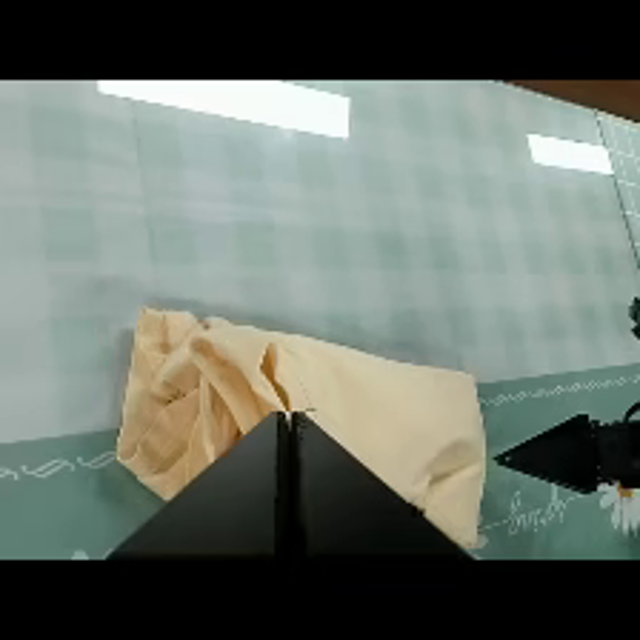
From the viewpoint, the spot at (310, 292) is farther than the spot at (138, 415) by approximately 13.2 cm.
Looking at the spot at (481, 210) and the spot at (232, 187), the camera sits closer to the spot at (232, 187).
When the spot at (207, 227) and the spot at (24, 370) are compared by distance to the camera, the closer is the spot at (24, 370).
